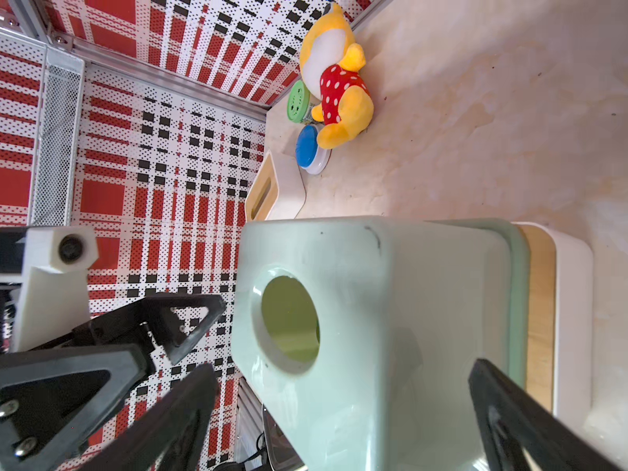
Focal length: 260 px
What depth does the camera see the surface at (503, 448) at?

78 millimeters

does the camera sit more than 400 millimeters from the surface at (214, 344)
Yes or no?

yes

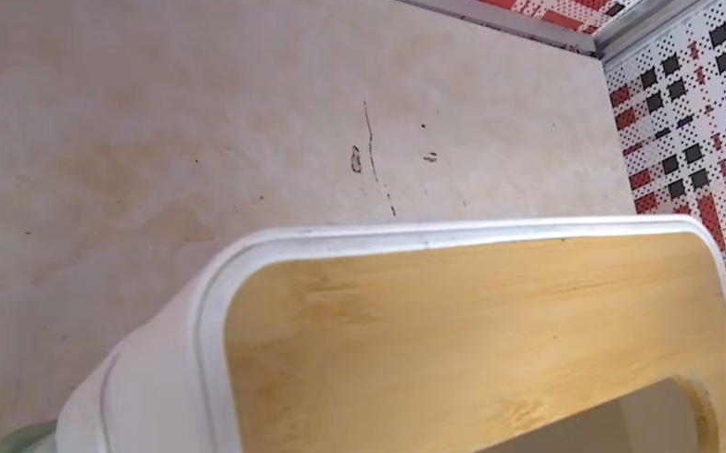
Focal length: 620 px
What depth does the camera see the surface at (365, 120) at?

545 millimeters

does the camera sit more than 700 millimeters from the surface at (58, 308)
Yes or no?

no

